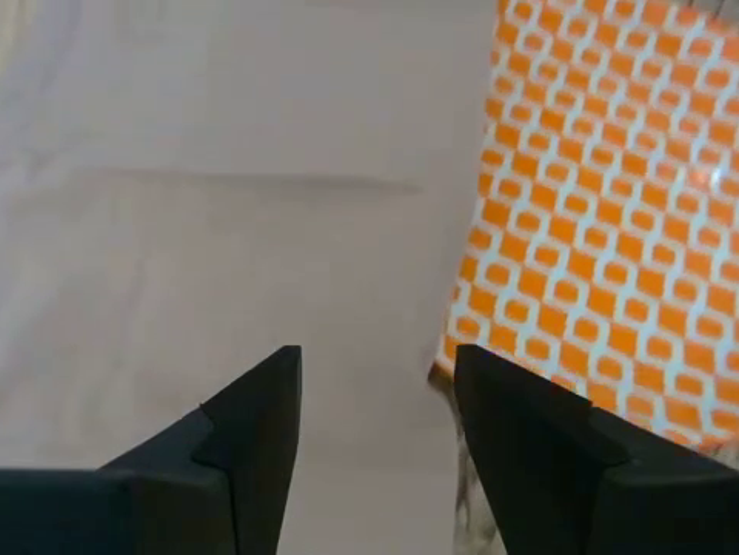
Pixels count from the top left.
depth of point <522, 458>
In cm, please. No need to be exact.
The camera is 8 cm from point <522, 458>.
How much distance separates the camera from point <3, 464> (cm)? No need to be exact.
Maybe 18 cm.
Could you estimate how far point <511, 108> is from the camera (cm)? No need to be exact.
Roughly 24 cm from the viewpoint.
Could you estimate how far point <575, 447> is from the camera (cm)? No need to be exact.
It's about 6 cm away.
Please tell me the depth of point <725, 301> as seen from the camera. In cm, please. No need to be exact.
21 cm.
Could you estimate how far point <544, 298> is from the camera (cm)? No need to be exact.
Around 21 cm.
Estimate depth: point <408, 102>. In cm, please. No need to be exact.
About 24 cm.
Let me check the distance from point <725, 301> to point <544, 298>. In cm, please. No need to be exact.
Around 7 cm, point to point.
